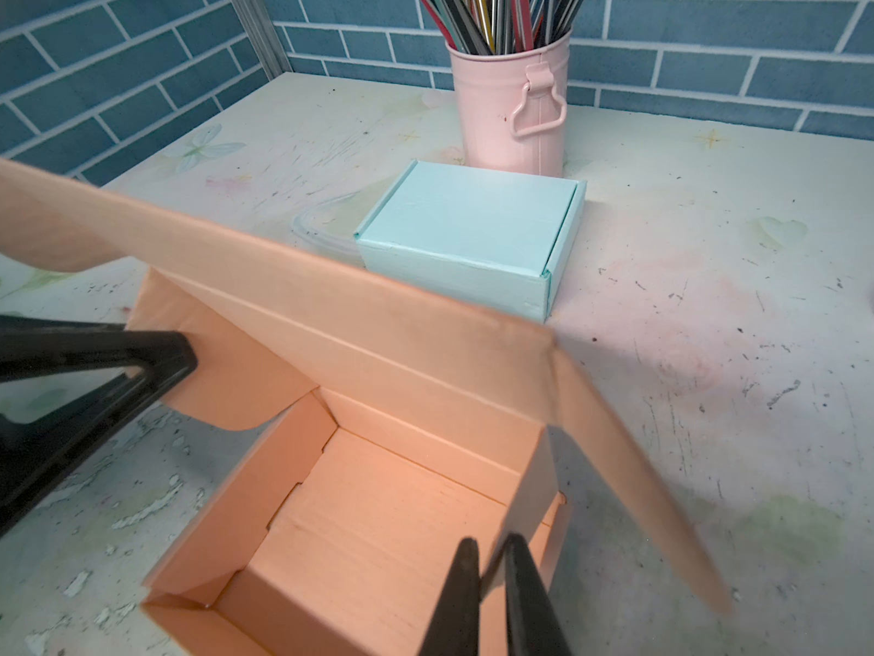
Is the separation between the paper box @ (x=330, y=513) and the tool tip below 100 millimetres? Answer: no
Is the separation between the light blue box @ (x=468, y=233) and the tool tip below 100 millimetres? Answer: no
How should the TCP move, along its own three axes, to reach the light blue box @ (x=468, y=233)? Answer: left: 10 millimetres, up: 33 millimetres and forward: 210 millimetres
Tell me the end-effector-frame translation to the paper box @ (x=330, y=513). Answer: left: 85 millimetres, down: 85 millimetres and forward: 83 millimetres
